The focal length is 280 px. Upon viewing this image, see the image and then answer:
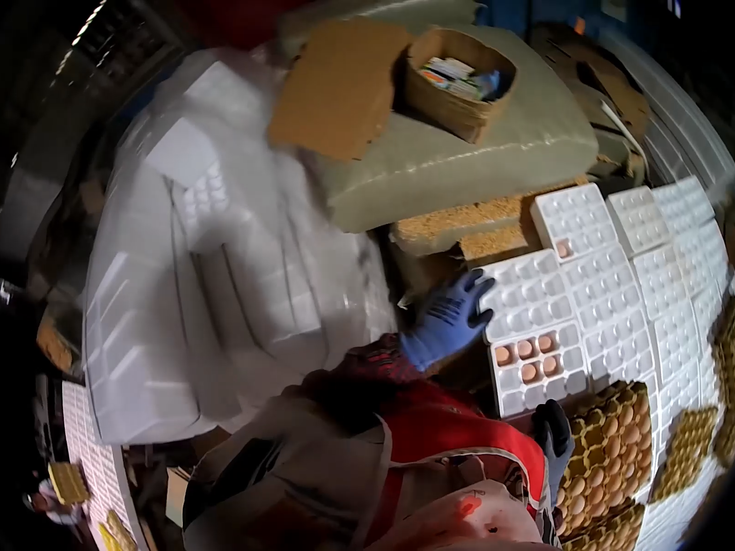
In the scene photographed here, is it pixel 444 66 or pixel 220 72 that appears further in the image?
pixel 220 72

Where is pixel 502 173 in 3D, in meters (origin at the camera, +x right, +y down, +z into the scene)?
(0.298, -0.220, 0.538)

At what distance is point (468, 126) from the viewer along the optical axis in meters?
0.426

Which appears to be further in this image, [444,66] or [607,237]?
[607,237]

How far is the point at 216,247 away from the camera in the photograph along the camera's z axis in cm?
66.1

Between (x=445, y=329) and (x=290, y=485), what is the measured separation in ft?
0.893

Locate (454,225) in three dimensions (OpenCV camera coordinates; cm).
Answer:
(23.0, -13.0, 71.2)

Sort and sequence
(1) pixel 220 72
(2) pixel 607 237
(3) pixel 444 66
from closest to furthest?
1. (3) pixel 444 66
2. (2) pixel 607 237
3. (1) pixel 220 72

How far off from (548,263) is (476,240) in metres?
0.225

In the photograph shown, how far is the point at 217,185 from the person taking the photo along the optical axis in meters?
0.662

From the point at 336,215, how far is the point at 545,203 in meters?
0.563

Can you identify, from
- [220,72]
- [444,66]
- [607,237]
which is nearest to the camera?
[444,66]

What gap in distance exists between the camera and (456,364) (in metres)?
1.169

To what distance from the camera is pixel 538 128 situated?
46.5cm

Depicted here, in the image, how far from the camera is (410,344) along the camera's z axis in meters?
0.362

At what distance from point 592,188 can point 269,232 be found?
896 millimetres

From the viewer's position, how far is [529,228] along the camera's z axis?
708 millimetres

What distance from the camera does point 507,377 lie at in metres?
0.610

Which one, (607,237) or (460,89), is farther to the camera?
(607,237)

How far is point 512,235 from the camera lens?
72.0 centimetres

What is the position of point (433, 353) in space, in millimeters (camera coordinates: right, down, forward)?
(89, 104, 358)

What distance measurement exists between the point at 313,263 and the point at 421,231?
0.323 m

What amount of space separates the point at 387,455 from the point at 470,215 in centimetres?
64.9
